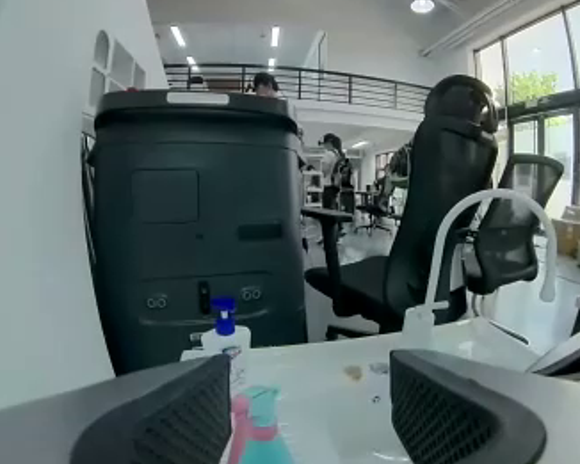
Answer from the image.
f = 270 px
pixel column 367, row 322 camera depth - 122.8 centimetres
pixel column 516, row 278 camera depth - 95.3 centimetres
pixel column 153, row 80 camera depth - 230.2 centimetres
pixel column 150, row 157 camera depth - 53.9 centimetres
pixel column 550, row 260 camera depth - 31.4 centimetres
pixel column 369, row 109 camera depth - 499.5 centimetres
